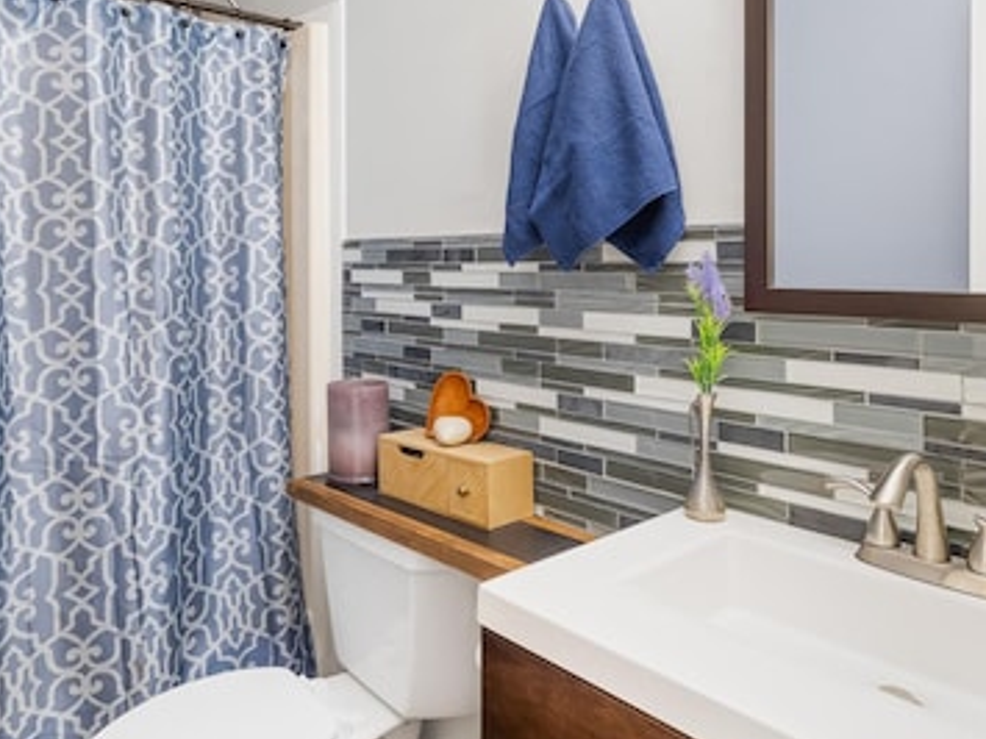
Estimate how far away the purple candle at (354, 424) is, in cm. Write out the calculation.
Opposite edges: (358, 377), (358, 485)
Real size ≈ 24.1 cm
Size in the image = 485 - 377 = 108 px
Focal length ≈ 780 px
Depth = focal length · real size / size in the image = 780 · 24.1 / 108 = 174.1 cm
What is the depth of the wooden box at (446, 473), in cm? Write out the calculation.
Opposite edges: (377, 464), (534, 495)
Real size ≈ 29.7 cm
Size in the image = √((534 - 377)² + (495 - 464)²) = 160 px
Depth = focal length · real size / size in the image = 780 · 29.7 / 160 = 144.8 cm
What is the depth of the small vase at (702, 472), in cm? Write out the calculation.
Opposite edges: (705, 392), (704, 522)
Real size ≈ 19.6 cm
Size in the image = √((705 - 704)² + (522 - 392)²) = 130 px
Depth = focal length · real size / size in the image = 780 · 19.6 / 130 = 117.6 cm
